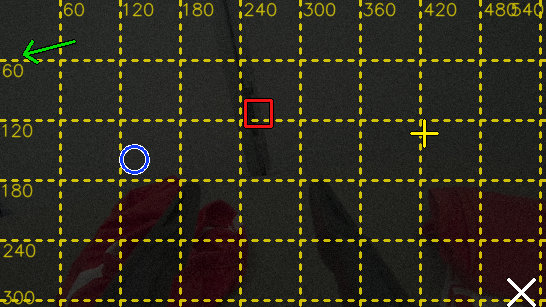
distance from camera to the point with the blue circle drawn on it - 0.799 meters
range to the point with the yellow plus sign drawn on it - 0.725 meters
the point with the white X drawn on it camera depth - 0.194 meters
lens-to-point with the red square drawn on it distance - 0.741 meters
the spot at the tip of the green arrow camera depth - 0.696 meters
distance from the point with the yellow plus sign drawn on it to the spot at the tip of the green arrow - 1.104 meters
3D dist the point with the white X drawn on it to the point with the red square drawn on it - 0.624 meters
